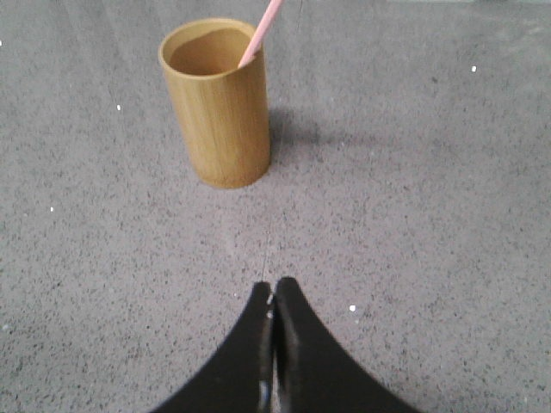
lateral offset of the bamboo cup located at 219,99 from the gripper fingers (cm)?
It comes to 4.1 centimetres to the left.
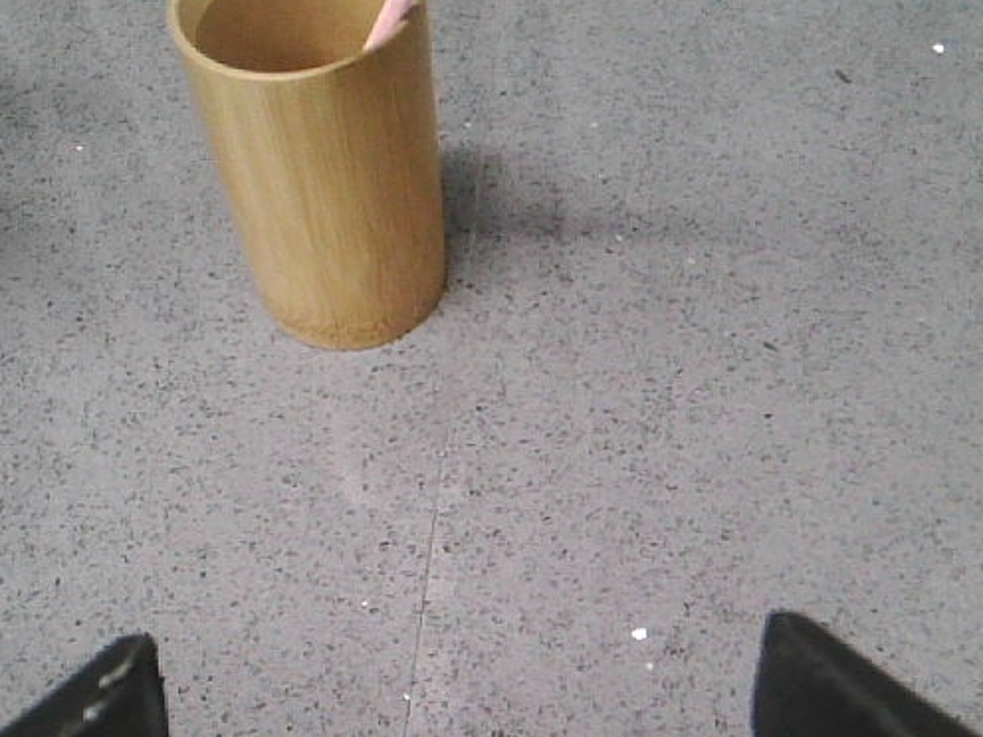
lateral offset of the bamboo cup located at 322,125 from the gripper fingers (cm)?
It comes to 4.1 centimetres to the left.
